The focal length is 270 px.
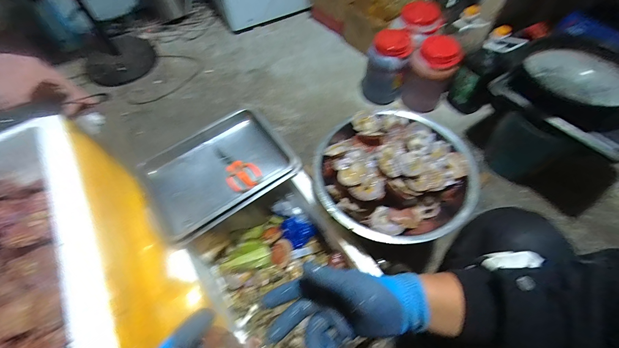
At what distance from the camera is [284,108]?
4.316ft

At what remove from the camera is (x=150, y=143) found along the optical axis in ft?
3.91

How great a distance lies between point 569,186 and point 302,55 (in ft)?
4.59

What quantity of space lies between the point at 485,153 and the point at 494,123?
0.14 metres

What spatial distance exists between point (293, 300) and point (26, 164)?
0.60 metres

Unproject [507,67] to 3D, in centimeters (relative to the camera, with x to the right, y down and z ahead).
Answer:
(74.5, -40.1, 101.7)

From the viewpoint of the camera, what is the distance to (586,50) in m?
0.81

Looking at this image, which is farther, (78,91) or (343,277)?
(78,91)

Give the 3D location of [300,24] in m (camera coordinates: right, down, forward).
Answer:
(-0.053, -0.916, 1.654)

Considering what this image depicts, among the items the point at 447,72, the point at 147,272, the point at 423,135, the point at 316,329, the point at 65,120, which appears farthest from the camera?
the point at 447,72

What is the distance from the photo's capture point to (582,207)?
4.179ft

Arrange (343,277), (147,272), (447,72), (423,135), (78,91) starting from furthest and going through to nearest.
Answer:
1. (78,91)
2. (447,72)
3. (423,135)
4. (147,272)
5. (343,277)

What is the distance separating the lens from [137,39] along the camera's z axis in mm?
1580

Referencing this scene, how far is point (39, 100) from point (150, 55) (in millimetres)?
609

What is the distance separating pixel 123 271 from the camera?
0.41 meters

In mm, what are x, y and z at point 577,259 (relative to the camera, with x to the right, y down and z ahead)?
(307, 99, 309)

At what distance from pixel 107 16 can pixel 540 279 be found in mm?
2203

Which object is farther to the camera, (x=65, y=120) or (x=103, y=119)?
(x=103, y=119)

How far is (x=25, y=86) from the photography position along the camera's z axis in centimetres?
109.3

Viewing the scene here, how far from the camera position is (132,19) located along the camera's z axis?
1.65 m

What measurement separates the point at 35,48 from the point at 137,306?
1.80 m

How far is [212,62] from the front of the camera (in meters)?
1.50

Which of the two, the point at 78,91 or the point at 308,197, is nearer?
the point at 308,197
